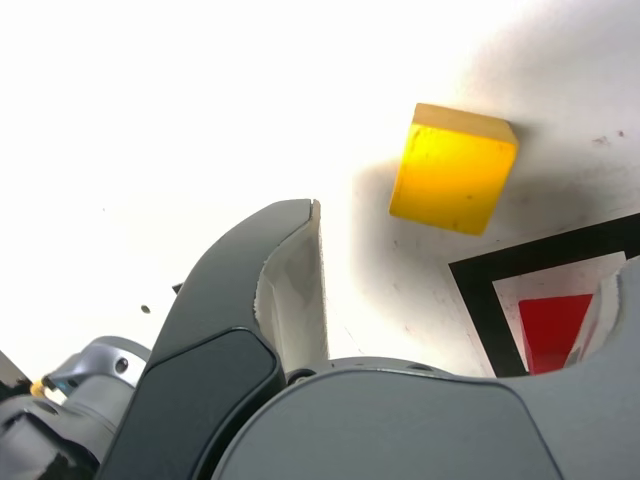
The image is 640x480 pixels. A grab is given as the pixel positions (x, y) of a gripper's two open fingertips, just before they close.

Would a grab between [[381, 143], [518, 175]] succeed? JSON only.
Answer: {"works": true}

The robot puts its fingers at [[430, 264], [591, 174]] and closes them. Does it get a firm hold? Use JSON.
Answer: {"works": false, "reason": "slips"}

